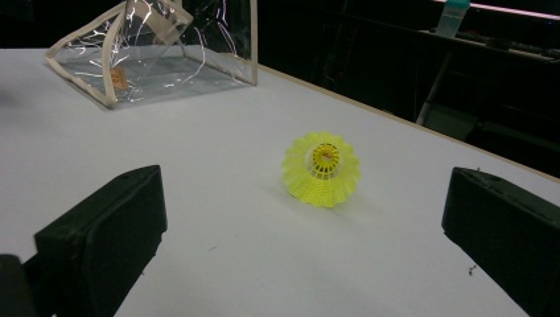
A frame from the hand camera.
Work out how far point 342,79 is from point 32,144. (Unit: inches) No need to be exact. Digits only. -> 80
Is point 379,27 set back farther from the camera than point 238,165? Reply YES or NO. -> YES
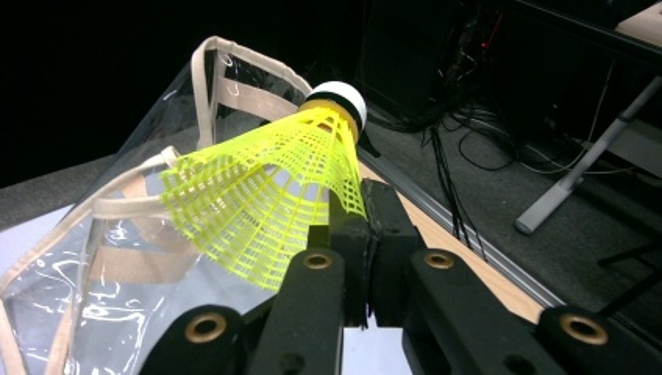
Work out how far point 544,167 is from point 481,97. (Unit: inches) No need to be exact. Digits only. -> 21
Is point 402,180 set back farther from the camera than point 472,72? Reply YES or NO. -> NO
